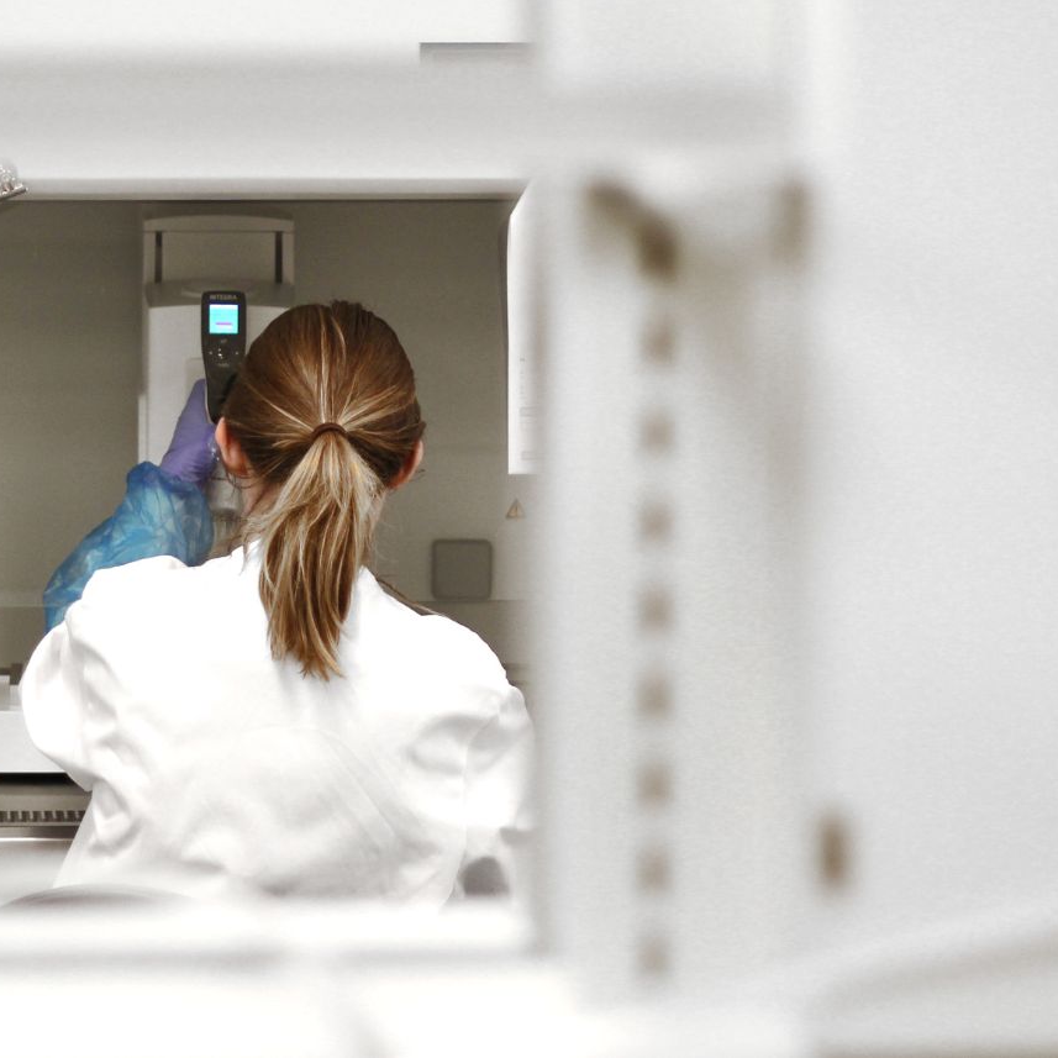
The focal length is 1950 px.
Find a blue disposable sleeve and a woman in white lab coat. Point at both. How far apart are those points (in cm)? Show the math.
Blue disposable sleeve: at (136, 535), depth ≈ 214.9 cm
Woman in white lab coat: at (288, 668), depth ≈ 170.1 cm
Difference across the image ≈ 22.9 cm
Depth difference = 214.9 − 170.1 = 44.8 cm
Straight-line distance = √(difference across the image² + depth difference²) = √(22.9² + 44.8²) = 50.3 cm
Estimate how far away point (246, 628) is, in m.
1.71
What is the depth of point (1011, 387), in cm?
69.9
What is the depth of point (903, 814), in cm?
70.0
